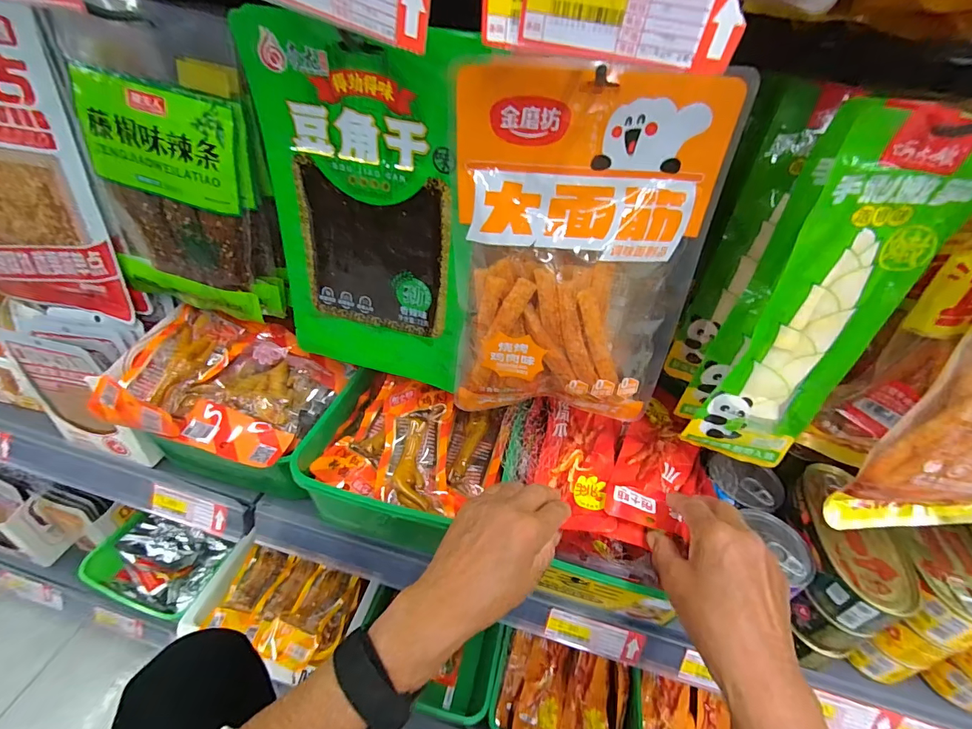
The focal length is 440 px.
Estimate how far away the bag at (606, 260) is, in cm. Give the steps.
Edge pixels: (606, 67), (606, 415)
True size ~ 24.8 cm
Apparent size = 415 - 67 = 348 px
Distance from the camera = focal length * true size / apparent size = 440 * 24.8 / 348 = 31.4 cm
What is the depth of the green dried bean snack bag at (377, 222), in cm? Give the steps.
Edge pixels: (433, 29), (433, 387)
True size ~ 28.1 cm
Apparent size = 387 - 29 = 358 px
Distance from the camera = focal length * true size / apparent size = 440 * 28.1 / 358 = 34.5 cm
